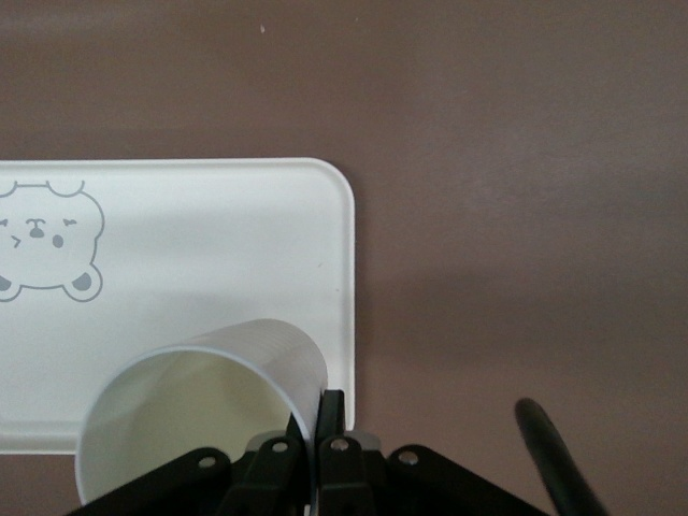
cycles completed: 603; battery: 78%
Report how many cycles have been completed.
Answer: 603 cycles
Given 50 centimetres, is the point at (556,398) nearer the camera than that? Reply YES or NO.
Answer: YES
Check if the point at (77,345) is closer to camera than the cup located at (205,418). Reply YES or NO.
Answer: NO
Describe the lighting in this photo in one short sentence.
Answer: The lighting is dim and soft, with faint shadows on the surface.
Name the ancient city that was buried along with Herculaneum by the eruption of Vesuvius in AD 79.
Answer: Pompeii
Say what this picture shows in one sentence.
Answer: A black gripper holds a white cup over a white tray with a cartoon bear's face on it, on a brown surface.
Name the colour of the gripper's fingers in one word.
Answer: Black
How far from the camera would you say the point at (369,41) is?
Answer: approximately 28.3 centimetres
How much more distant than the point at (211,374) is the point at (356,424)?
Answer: approximately 12.2 centimetres
